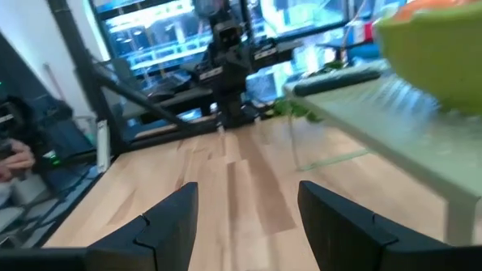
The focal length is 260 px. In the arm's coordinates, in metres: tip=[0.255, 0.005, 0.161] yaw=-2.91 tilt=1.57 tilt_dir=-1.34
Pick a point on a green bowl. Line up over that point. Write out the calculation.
Green bowl: at (430, 44)
Where the gripper would land: below the image
Error right in the image ≈ 0.118 m
Error up in the image ≈ 0.066 m
Image right, in the arm's axes = (cos(yaw), sin(yaw)) = (cos(-2.91), sin(-2.91)) = (-0.973, -0.230)
Image up, in the arm's axes = (-sin(yaw), cos(yaw)) = (0.230, -0.973)
Move = error right × image right + error up × image up = 0.118 × (-0.973, -0.230) + 0.066 × (0.230, -0.973) = (-0.100, -0.091) m
New position = tip + move = (0.255, 0.005) + (-0.100, -0.091) = (0.155, -0.086) m
Length of the move = √((-0.100)² + (-0.091)²) = 0.135 m
Lined up before the move (within 0.02 m)? 0.135 ≥ 0.02, so no
